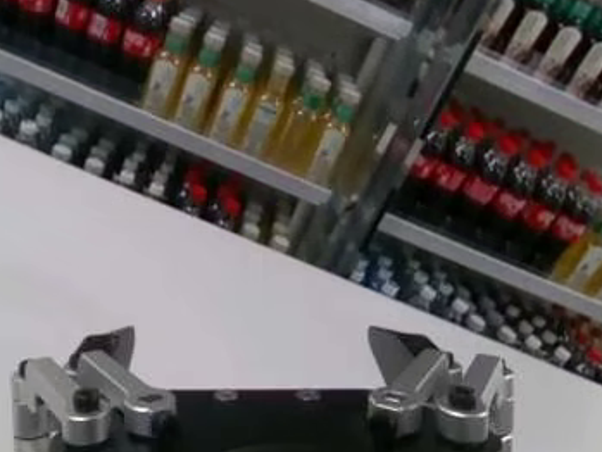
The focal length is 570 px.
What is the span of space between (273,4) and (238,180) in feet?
1.40

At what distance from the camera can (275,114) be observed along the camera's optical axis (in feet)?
3.71

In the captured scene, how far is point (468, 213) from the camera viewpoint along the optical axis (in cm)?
125.5

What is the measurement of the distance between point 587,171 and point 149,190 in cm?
94.7

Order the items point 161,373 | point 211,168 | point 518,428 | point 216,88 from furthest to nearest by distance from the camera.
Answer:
point 211,168
point 216,88
point 518,428
point 161,373

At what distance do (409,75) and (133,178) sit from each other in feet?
1.94

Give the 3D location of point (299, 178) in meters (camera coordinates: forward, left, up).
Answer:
(1.163, 0.007, 0.097)

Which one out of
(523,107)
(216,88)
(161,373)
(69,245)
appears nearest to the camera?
(161,373)

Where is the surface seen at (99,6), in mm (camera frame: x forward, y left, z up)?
(1023, 383, 418)

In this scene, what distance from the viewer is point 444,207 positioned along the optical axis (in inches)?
49.22

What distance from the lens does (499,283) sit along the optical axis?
5.072 ft

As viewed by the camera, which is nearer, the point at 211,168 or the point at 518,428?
the point at 518,428

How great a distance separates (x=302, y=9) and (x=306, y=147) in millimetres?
396

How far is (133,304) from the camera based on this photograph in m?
0.45

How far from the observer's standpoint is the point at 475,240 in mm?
1284

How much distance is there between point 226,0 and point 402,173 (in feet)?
2.02

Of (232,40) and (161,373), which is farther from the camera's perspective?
(232,40)

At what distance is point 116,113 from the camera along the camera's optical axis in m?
1.09

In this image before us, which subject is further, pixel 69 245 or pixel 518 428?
pixel 518 428

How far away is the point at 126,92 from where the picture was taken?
109.6 cm

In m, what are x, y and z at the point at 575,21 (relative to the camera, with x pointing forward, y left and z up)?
(1.155, -0.522, 0.394)

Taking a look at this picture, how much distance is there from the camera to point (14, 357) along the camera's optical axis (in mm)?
349

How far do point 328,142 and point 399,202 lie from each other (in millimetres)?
206
